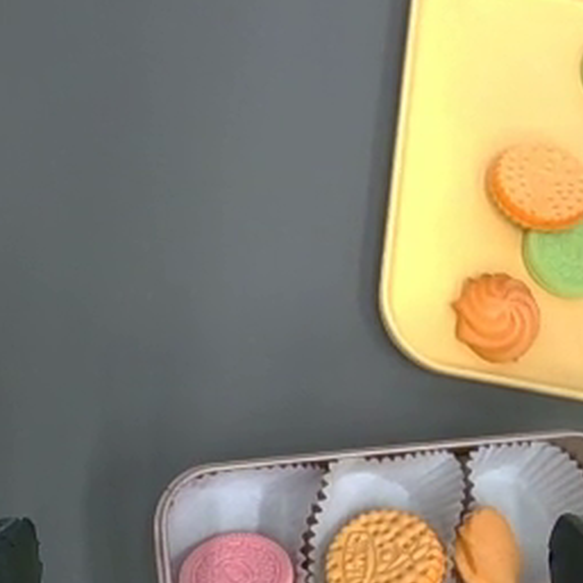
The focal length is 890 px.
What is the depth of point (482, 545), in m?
0.362
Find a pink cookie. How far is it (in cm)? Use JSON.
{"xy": [234, 579], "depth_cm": 33.9}
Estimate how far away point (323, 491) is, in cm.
36.1
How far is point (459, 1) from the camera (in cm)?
43.5
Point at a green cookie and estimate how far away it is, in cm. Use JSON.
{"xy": [570, 255], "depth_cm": 41.6}
